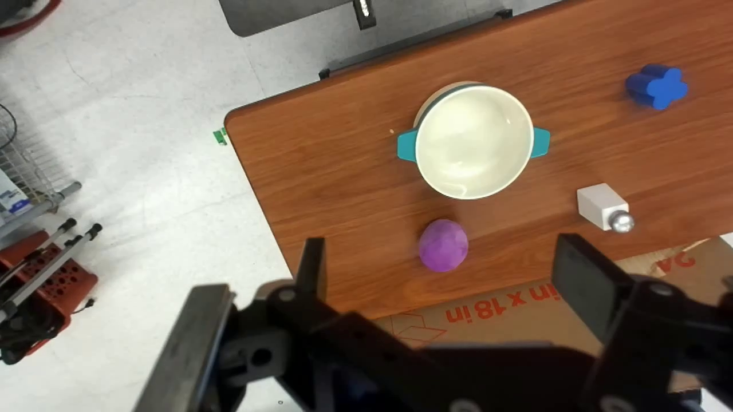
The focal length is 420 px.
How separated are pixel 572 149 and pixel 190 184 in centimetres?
111.7

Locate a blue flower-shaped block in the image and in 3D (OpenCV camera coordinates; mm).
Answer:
(658, 87), at (308, -126, 442)

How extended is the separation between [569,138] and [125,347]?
67.61 inches

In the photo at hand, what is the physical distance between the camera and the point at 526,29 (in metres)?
0.462

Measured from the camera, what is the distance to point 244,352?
0.109 meters

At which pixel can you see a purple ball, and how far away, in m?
(444, 245), 0.533 m

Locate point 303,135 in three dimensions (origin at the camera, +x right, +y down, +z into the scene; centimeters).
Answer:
(-7.6, -8.7, 51.3)

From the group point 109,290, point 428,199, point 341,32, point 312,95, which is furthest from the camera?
point 109,290

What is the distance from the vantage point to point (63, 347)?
1600 millimetres

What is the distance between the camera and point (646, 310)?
106 mm

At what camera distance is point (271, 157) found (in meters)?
0.525

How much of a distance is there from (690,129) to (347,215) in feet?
1.423

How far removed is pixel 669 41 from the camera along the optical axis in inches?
18.39

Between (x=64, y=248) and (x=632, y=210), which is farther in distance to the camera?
(x=64, y=248)

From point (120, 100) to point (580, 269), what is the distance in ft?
4.362

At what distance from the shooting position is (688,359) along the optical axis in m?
0.111

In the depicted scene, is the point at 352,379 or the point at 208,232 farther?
the point at 208,232

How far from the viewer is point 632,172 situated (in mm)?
533

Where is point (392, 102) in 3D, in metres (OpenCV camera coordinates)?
(0.031, -0.123, 0.497)

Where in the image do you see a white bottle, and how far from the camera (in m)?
(602,208), 0.471 m
